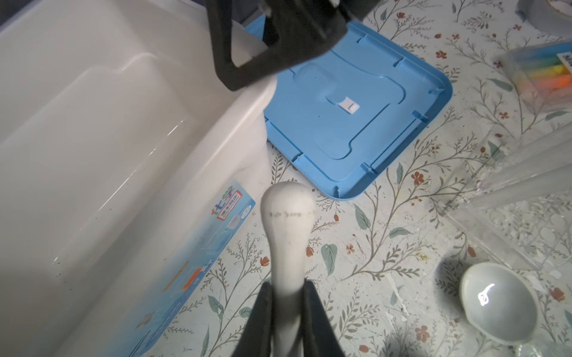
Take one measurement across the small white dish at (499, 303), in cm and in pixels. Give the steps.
Real size: about 6.5 cm
Edges: (479, 329), (520, 277)
Size in the image = sqrt((520 - 479)^2 + (329 - 277)^2) = 66 px
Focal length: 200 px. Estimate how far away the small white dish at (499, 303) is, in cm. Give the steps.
Depth = focal length * real size / size in the image = 200 * 6.5 / 66 = 19.7 cm
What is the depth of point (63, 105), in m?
0.21
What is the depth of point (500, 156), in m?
0.26
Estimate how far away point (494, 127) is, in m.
0.27
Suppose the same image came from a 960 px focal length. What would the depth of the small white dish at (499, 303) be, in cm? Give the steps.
Depth = focal length * real size / size in the image = 960 * 6.5 / 66 = 94.5 cm
